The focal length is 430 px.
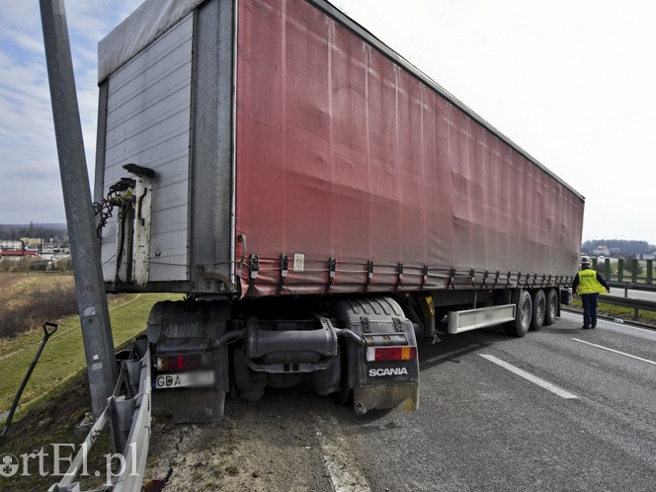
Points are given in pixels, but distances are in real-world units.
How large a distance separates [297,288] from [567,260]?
11.7m

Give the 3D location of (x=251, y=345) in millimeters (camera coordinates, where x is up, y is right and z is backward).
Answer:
(-884, -680, -3844)

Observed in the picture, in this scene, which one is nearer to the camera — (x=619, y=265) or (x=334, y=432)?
(x=334, y=432)

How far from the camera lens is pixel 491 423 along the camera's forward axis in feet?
13.9

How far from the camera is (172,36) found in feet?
13.8

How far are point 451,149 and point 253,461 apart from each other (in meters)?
5.31

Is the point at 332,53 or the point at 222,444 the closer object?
the point at 222,444

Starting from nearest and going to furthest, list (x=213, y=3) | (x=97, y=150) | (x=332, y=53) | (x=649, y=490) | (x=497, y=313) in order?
(x=649, y=490) < (x=213, y=3) < (x=332, y=53) < (x=97, y=150) < (x=497, y=313)

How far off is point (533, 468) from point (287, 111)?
3.70 metres

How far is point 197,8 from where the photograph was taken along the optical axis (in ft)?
12.8

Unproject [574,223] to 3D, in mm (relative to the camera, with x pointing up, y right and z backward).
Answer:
(735, 8118, -13811)

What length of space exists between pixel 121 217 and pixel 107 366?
58.4 inches

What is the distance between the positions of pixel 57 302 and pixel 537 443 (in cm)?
2969

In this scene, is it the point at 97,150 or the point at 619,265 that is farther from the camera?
the point at 619,265

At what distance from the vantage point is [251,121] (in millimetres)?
3720

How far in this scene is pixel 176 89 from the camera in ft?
13.4

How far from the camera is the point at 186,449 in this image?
3.50m

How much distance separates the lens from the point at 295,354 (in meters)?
3.98

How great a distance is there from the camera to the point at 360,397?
425cm

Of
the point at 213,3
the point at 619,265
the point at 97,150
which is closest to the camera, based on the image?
the point at 213,3

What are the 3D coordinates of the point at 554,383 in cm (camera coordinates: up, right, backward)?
(-188, 310, -576)

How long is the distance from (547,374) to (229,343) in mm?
4803

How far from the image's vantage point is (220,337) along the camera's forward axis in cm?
387
